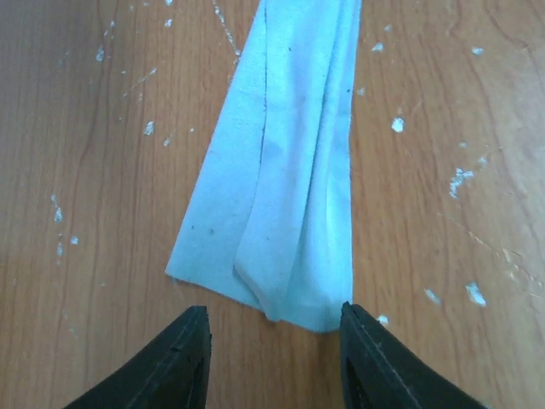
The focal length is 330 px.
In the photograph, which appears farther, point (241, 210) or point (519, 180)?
point (241, 210)

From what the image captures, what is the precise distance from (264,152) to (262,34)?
0.051m

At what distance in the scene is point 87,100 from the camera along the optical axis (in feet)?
0.530

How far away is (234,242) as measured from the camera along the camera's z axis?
0.121 metres

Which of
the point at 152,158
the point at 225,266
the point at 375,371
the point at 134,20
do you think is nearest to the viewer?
the point at 375,371

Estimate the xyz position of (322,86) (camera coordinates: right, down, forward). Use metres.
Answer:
(0.019, -0.043, 0.121)

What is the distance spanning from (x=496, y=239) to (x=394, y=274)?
0.098 feet

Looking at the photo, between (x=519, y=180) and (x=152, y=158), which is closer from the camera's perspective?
(x=519, y=180)

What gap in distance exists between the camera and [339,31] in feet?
0.404

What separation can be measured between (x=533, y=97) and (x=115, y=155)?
0.156 meters

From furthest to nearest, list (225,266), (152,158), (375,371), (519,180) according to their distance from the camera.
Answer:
(152,158)
(225,266)
(519,180)
(375,371)

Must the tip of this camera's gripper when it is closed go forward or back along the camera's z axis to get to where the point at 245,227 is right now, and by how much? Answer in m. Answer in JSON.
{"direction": "forward", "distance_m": 0.025}

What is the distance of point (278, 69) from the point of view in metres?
0.129

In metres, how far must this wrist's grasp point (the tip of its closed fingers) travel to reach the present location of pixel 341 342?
0.021

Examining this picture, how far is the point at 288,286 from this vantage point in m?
0.111

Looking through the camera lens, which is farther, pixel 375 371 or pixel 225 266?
pixel 225 266

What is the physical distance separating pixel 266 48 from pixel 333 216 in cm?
7.3

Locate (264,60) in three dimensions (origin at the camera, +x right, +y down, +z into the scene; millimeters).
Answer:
(-2, -58, 132)

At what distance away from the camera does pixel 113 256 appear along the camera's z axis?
5.43 inches

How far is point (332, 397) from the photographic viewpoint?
10.1 centimetres

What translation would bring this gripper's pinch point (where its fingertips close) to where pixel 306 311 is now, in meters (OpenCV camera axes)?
(0.011, -0.001, 0.012)

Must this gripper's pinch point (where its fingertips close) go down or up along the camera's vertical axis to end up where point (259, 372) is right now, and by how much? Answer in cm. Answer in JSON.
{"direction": "down", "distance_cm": 2.0}

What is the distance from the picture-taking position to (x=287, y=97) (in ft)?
0.411

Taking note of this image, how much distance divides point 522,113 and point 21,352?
0.692 ft

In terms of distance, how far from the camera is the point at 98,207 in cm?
14.6

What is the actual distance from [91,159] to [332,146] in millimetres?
110

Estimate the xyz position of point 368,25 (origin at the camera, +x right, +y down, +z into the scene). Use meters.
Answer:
(0.036, -0.066, 0.120)
